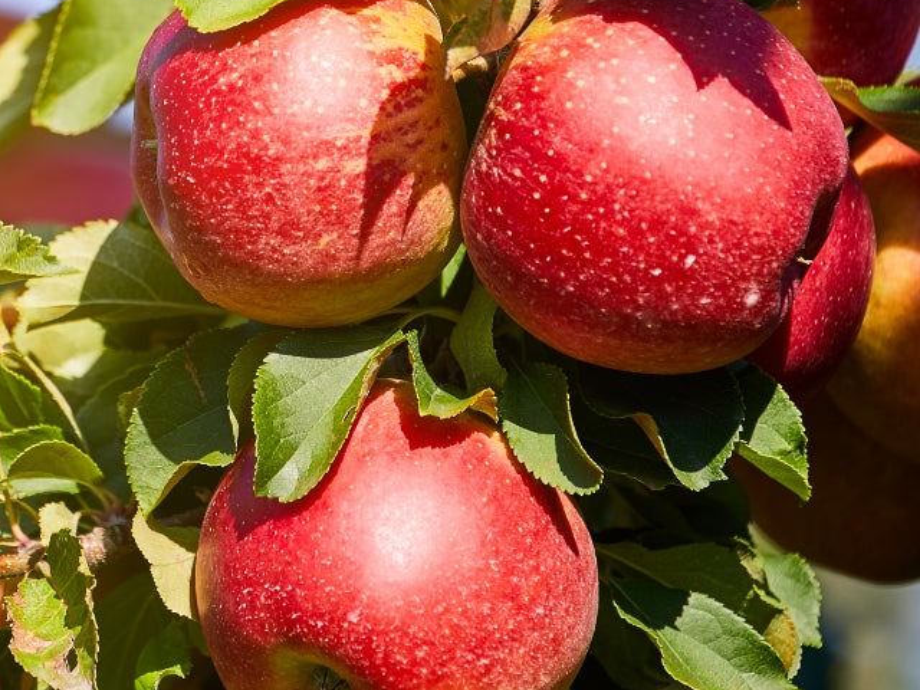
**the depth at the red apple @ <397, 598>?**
about 45.0 centimeters

